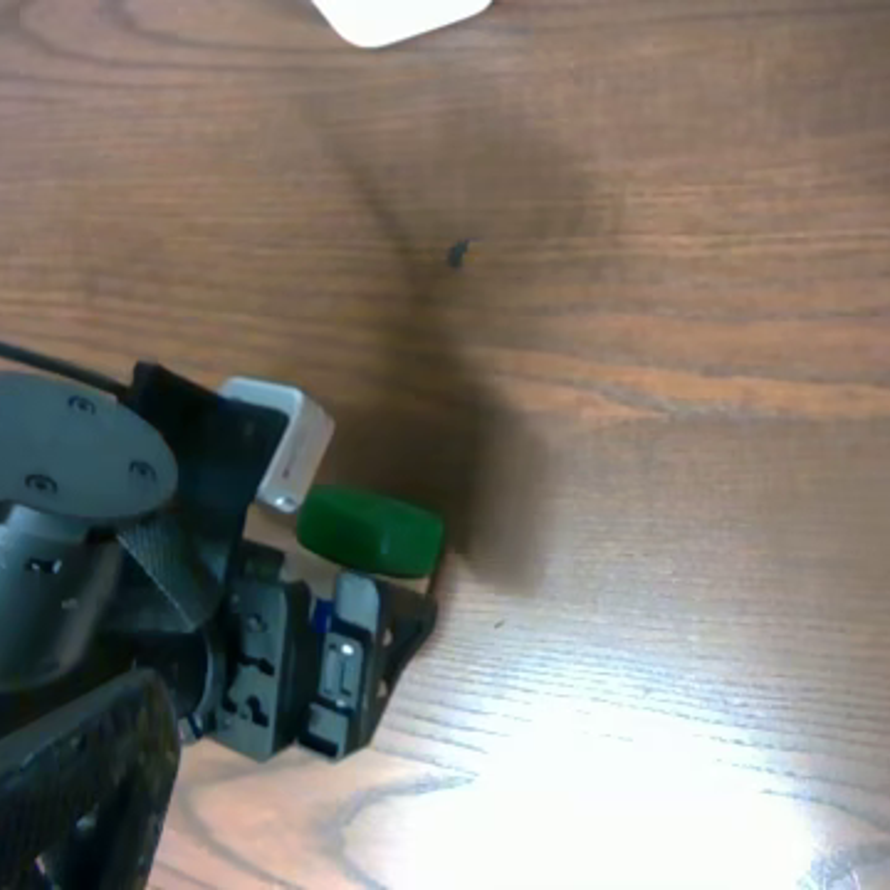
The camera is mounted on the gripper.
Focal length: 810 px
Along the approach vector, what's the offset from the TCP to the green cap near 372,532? 0.230 m
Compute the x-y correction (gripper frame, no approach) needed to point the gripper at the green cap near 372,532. 0.086 m left, then 0.110 m down
